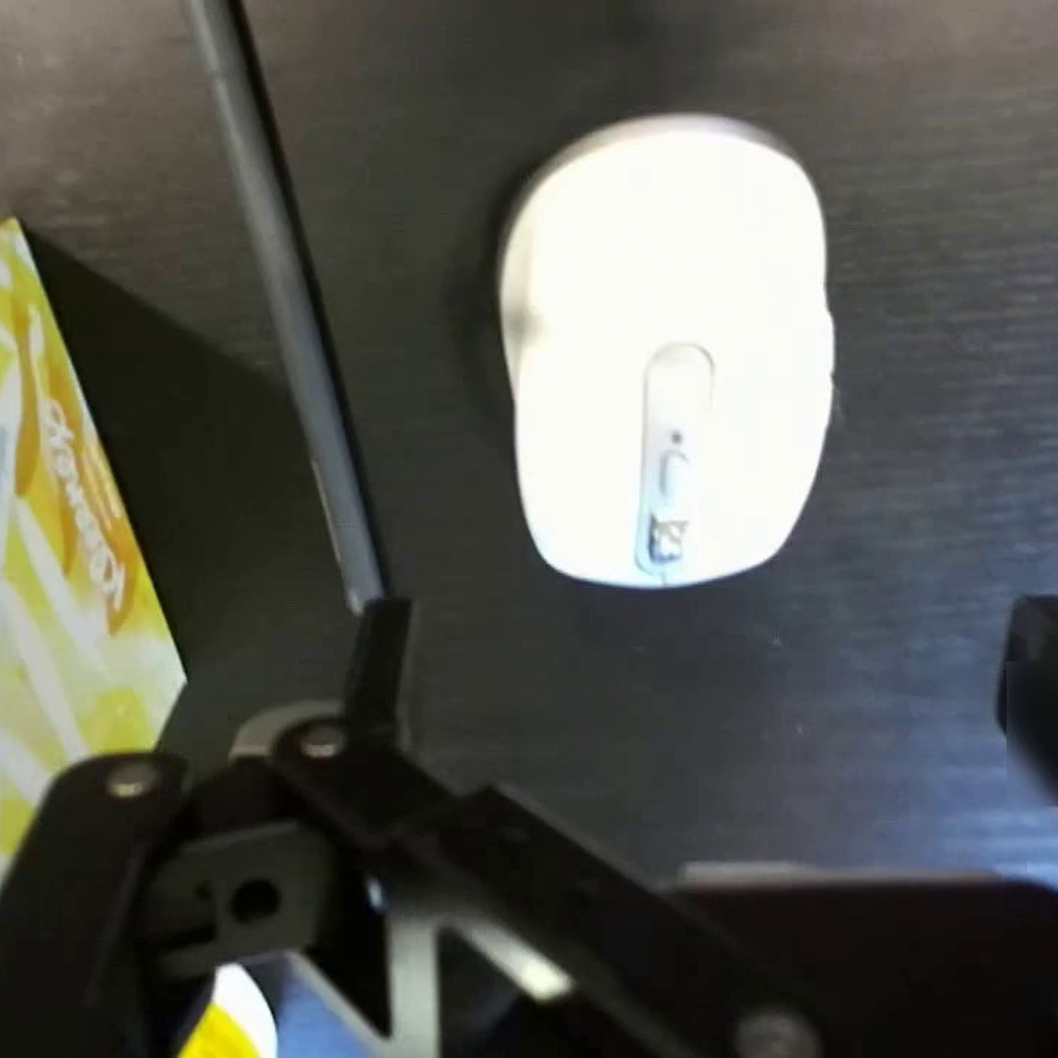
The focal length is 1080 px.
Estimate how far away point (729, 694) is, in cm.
26.0
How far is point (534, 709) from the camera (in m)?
0.261
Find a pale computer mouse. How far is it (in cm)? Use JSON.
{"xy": [669, 335], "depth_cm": 19.3}
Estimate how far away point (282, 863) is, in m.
0.114
